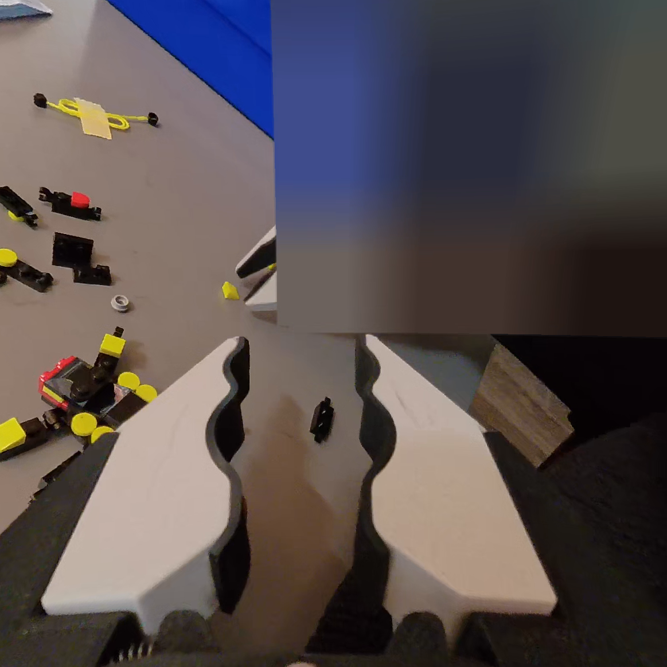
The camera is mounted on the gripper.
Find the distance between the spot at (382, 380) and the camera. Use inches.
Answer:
That's 4.3 in.
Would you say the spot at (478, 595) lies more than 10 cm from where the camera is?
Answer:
no
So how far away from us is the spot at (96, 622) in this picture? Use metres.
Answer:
About 0.055 m.
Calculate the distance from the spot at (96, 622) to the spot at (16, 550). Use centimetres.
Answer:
About 1.9 cm, straight-line.
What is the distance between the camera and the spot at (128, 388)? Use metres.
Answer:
Roughly 0.166 m from the viewpoint.
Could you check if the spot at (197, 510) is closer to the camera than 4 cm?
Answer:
no
